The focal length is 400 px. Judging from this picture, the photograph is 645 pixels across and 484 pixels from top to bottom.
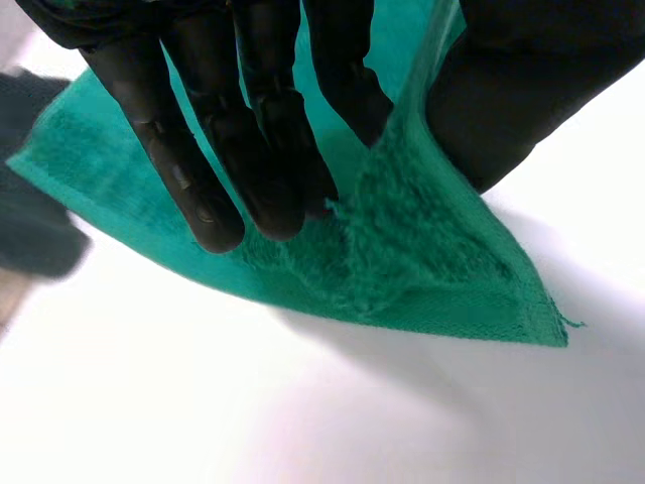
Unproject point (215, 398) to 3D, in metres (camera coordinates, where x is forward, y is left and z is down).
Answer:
(0.259, 0.071, 0.101)

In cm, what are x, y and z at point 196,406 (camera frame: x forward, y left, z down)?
(25.8, 8.4, 10.6)

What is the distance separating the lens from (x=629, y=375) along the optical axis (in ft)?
0.753

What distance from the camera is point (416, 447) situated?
0.763 ft

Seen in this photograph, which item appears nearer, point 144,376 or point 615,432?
point 615,432

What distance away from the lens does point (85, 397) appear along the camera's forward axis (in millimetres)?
272

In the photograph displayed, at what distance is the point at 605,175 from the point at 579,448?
181 mm

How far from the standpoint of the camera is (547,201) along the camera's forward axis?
0.278 m

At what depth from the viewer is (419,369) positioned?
0.245m

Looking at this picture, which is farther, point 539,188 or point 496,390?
point 539,188

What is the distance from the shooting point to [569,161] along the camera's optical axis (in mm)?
285

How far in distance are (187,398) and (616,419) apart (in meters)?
0.259

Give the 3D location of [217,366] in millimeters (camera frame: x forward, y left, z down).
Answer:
(266, 72, 82)

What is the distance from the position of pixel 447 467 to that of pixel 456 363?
5.9cm

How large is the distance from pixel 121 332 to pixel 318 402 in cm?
15.2

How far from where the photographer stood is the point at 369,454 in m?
0.235

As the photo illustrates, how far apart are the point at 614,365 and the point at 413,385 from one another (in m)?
0.119

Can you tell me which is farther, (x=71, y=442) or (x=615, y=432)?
(x=71, y=442)

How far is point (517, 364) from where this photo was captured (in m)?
0.240

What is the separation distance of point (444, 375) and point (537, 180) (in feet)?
0.511

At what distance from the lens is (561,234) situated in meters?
0.268
